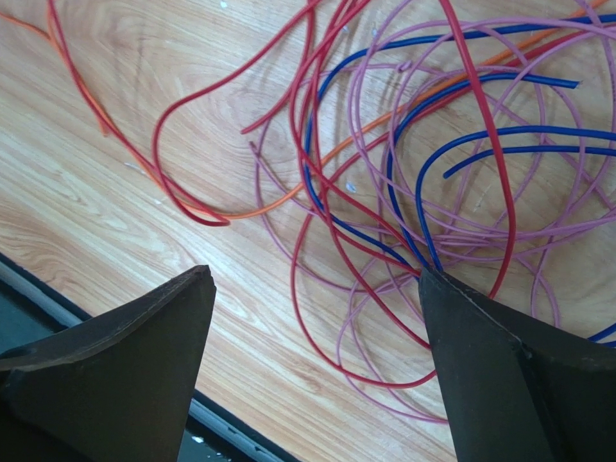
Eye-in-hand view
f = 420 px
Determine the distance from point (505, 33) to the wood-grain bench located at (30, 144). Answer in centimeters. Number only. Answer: 24.1
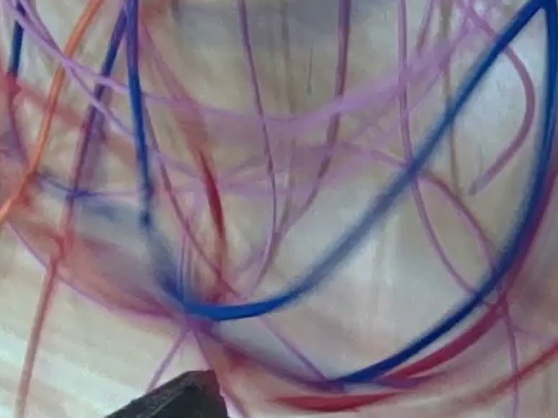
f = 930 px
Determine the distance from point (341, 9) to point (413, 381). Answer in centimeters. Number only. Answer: 7.3
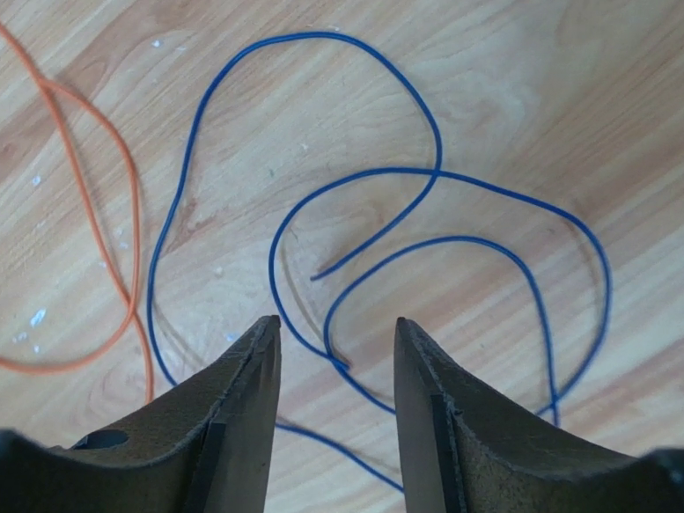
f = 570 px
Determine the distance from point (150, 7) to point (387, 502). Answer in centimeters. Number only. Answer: 20.1
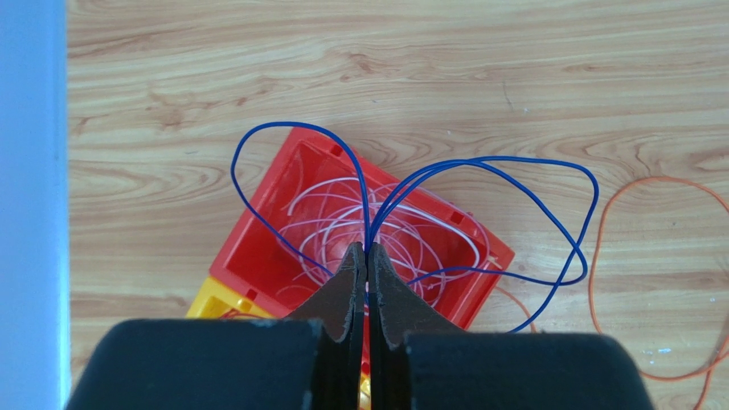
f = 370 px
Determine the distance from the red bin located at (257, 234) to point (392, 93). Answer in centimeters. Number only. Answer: 16.6
